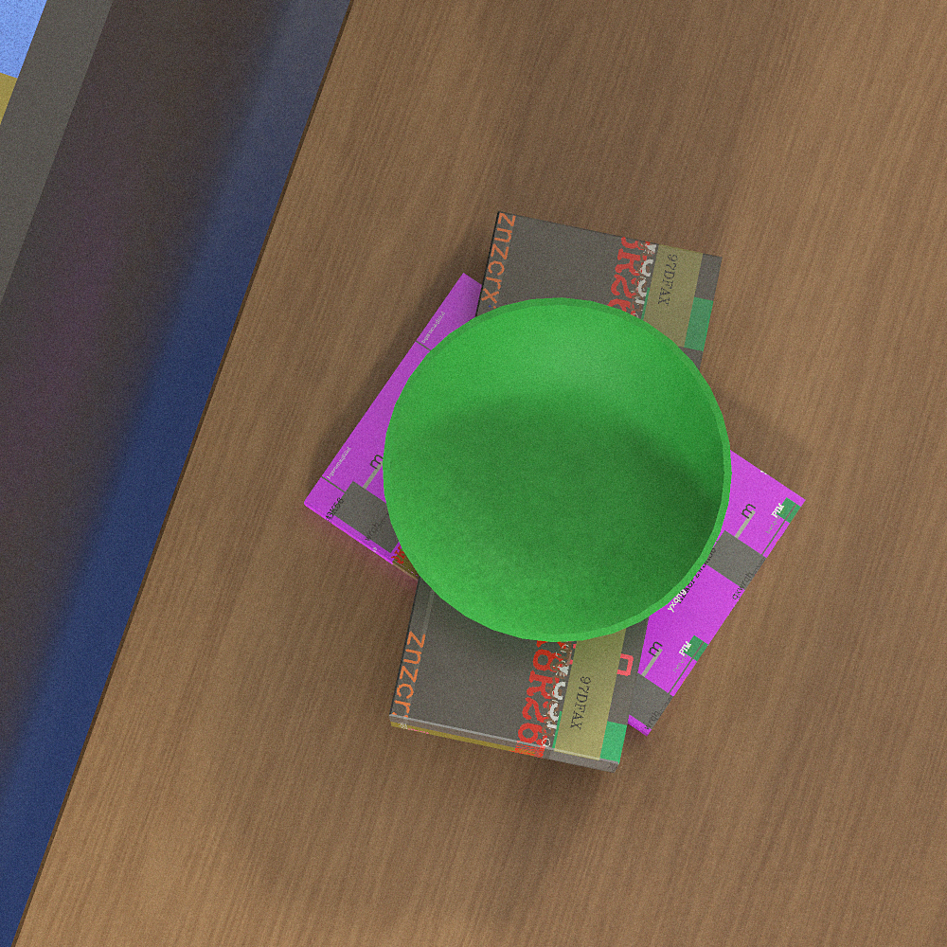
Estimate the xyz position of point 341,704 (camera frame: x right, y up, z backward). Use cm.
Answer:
(-5.6, -9.7, -137.0)

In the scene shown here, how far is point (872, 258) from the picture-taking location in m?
1.40

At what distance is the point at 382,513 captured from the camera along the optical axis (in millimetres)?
1374

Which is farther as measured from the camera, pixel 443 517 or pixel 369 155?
pixel 369 155

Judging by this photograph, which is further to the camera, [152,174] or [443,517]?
[443,517]

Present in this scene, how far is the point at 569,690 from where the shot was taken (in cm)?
131.2

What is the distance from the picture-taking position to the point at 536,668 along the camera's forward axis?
51.70 inches

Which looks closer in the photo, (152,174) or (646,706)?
(152,174)

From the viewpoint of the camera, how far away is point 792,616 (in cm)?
137.7

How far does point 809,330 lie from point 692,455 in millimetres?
119

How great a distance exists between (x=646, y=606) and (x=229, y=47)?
274mm

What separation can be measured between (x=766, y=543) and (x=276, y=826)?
0.781ft

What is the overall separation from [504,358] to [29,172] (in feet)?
1.09

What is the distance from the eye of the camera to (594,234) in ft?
4.41

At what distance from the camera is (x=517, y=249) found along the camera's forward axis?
134.2cm

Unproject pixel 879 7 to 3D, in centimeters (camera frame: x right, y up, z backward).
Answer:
(17.7, 20.4, -142.1)

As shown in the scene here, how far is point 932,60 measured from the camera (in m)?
1.42

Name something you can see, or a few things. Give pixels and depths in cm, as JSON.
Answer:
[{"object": "bowl", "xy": [557, 470], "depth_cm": 132.3}]
